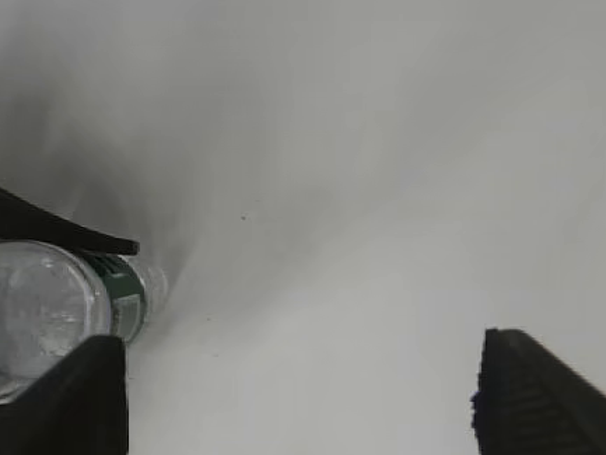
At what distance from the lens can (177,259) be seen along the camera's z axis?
0.351 meters

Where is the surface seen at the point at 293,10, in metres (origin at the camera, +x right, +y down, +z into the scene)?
(-0.005, -0.106, 0.339)

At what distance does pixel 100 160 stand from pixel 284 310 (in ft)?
0.399

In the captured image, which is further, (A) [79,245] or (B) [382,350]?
(B) [382,350]

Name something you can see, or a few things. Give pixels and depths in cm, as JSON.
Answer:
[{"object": "bottle", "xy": [42, 304], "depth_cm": 24.4}]

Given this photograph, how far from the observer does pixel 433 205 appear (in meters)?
0.332

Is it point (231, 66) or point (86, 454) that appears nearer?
point (86, 454)

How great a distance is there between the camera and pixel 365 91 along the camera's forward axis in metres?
0.335

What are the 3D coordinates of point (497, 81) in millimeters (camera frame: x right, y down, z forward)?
(92, -69, 326)

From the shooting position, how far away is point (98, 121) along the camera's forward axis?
0.354m

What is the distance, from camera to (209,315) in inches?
13.75

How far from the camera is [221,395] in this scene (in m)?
0.349

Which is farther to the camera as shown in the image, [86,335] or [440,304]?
[440,304]

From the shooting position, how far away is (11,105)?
35.8cm

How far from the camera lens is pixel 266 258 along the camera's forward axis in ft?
1.133

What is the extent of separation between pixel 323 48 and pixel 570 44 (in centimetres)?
11.5

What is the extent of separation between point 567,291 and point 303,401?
0.456ft

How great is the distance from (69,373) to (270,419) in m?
0.257
